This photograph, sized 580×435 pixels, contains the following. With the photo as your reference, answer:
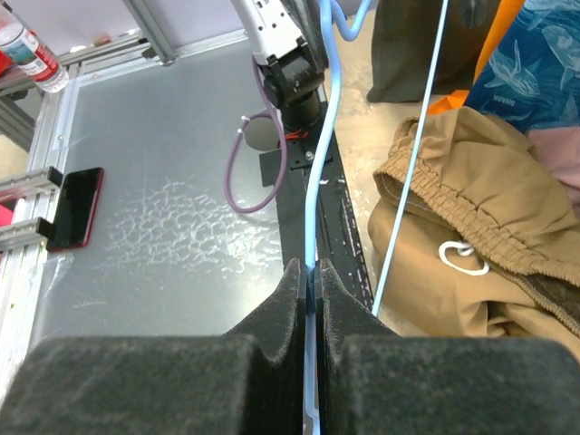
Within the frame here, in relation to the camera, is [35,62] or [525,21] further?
[35,62]

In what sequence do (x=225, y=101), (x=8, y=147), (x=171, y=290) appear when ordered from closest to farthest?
(x=171, y=290) < (x=225, y=101) < (x=8, y=147)

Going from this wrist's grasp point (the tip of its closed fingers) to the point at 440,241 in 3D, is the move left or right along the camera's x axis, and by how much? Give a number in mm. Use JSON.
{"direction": "right", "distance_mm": 167}

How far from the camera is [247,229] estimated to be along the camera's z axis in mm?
595

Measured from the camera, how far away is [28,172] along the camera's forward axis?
29.36 inches

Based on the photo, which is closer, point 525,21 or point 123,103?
point 525,21

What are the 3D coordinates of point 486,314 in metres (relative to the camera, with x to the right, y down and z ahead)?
(0.196, 0.096, 0.377)

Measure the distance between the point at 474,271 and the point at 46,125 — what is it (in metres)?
0.862

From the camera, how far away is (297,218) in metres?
0.582

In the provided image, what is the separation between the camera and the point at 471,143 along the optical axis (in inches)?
18.21

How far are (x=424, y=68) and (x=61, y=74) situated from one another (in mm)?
764

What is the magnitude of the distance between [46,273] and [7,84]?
666 millimetres

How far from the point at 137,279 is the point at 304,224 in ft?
0.870

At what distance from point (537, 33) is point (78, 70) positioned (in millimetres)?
914

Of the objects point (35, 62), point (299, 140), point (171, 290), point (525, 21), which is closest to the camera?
point (525, 21)

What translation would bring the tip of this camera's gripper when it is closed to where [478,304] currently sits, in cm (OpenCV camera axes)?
(17.3, 6.6, 21.6)

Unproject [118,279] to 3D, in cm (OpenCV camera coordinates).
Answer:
(-26.1, 9.5, 61.4)

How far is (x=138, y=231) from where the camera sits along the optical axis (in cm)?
64.8

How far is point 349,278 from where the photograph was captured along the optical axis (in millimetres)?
520

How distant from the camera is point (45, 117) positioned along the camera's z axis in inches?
33.88

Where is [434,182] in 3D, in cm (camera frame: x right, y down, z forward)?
(16.7, -4.0, 44.5)

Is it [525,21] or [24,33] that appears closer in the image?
[525,21]

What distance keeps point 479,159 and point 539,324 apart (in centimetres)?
19.4

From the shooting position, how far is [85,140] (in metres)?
0.791

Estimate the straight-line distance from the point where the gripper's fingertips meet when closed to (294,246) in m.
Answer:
0.413

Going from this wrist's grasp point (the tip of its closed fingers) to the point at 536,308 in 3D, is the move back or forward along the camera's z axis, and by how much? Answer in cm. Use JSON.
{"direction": "forward", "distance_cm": 22.0}

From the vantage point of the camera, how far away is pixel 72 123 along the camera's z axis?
827mm
